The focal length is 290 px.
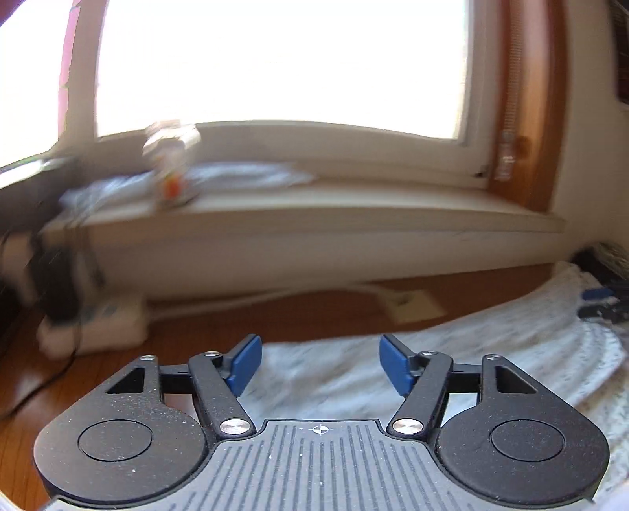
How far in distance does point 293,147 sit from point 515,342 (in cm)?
35.2

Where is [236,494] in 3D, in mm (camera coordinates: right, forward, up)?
(-14, 37, -39)

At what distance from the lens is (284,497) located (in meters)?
0.038

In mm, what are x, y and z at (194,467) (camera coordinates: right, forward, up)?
(-23, 42, -38)

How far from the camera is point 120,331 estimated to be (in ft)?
0.735

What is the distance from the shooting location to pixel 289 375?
0.228 m

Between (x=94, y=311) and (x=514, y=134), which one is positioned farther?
(x=514, y=134)

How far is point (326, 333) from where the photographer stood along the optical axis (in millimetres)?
282

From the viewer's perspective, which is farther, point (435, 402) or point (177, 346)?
point (177, 346)

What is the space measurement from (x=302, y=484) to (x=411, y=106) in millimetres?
477

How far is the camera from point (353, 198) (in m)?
0.299

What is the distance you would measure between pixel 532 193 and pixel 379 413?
1.400 feet

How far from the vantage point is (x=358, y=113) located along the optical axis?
37.8cm

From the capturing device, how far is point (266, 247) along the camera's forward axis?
0.308 m

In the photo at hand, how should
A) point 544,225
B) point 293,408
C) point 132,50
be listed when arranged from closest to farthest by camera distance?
point 293,408 → point 132,50 → point 544,225

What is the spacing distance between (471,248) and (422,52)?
320 mm

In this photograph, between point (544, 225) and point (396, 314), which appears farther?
point (544, 225)

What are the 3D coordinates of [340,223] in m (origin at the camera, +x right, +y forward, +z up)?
(0.020, 0.278, 0.040)

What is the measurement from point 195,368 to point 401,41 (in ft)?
1.573

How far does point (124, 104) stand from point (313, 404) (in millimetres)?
406

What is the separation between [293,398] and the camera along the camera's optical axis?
206mm

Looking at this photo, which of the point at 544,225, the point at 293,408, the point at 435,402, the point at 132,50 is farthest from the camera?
the point at 544,225

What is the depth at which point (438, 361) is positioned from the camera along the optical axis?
0.091 metres
